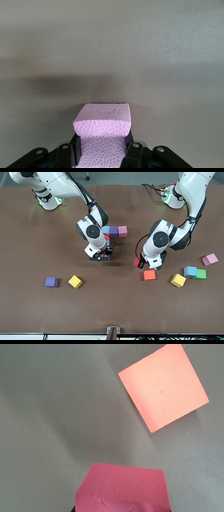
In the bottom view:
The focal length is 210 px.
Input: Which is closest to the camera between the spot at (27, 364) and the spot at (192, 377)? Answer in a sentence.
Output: The spot at (192, 377) is closer.
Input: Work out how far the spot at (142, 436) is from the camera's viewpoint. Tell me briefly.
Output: Looks like 25.2 cm.
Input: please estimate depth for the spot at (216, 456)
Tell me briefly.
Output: 24.5 cm, roughly.
